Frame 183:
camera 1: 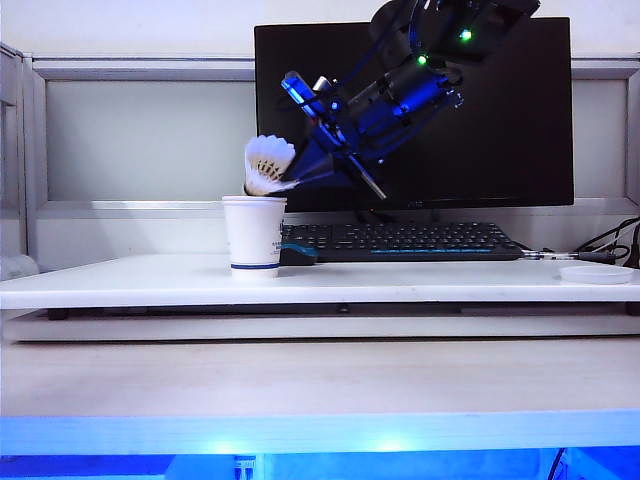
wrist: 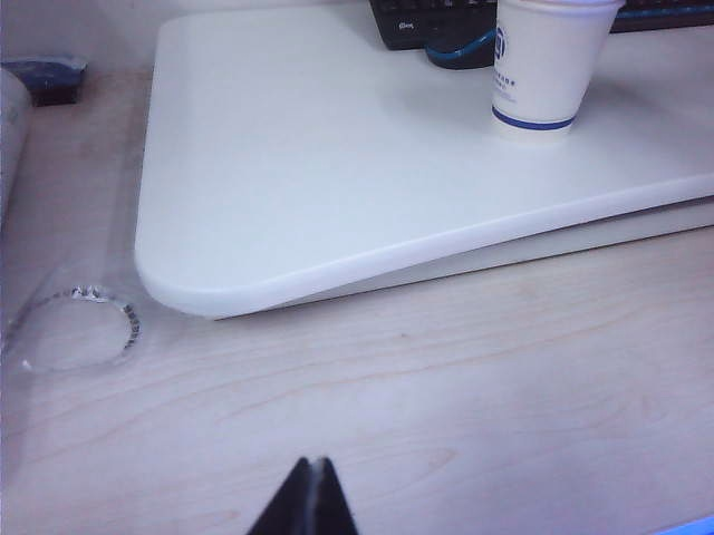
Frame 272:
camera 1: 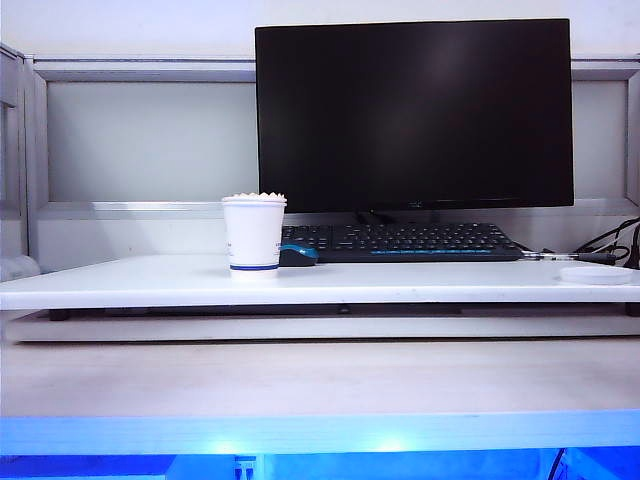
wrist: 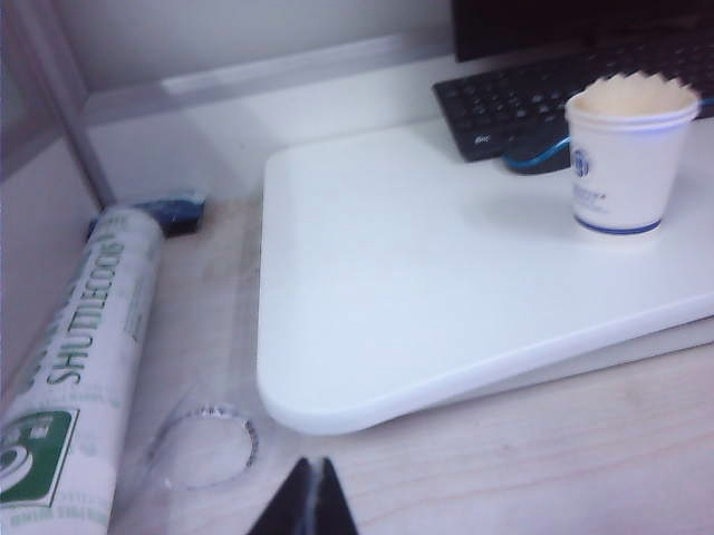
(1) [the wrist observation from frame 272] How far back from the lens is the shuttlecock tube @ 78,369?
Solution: 31.3 centimetres.
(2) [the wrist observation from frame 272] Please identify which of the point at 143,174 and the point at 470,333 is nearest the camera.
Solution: The point at 470,333.
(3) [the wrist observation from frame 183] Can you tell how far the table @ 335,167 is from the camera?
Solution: 31.5 centimetres.
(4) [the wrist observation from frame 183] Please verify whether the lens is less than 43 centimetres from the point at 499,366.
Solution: Yes.
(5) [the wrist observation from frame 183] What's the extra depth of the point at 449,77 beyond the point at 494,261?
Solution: 11.0 centimetres.
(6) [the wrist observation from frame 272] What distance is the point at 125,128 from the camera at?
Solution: 63.6 centimetres.
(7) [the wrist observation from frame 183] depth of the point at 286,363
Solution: 27.1 centimetres.
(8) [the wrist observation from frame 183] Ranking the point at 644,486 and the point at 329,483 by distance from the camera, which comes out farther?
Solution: The point at 644,486.
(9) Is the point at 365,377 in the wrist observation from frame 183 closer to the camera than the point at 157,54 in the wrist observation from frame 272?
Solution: Yes.
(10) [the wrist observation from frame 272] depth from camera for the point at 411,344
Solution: 29.1 centimetres.
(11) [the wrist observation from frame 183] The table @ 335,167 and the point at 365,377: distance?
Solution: 13.2 centimetres.
